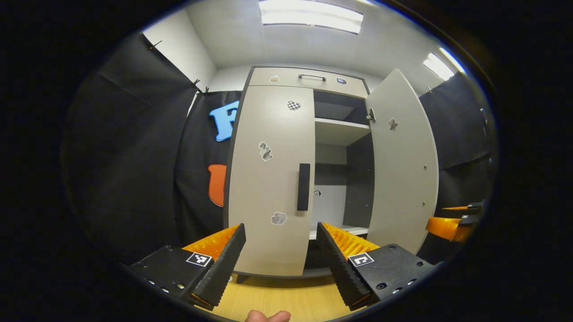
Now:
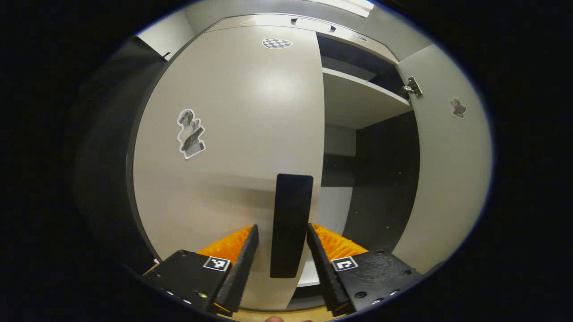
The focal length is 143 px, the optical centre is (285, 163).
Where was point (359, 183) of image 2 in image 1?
[349, 183]
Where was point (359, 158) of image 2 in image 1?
[348, 165]
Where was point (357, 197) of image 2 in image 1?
[349, 192]
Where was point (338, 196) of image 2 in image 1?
[339, 191]
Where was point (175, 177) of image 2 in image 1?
[258, 168]
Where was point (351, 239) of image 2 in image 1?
[348, 223]
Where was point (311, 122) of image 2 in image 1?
[310, 147]
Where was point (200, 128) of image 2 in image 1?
[269, 149]
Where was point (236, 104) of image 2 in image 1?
[282, 141]
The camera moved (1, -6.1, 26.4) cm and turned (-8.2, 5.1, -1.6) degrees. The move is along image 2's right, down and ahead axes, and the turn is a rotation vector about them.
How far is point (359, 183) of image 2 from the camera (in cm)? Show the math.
In image 1: (349, 183)
Lens distortion: too large to triangulate
Estimated depth: about 44.6 cm
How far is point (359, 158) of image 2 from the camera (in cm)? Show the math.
In image 1: (348, 165)
Lens distortion: too large to triangulate
Estimated depth: about 45.6 cm
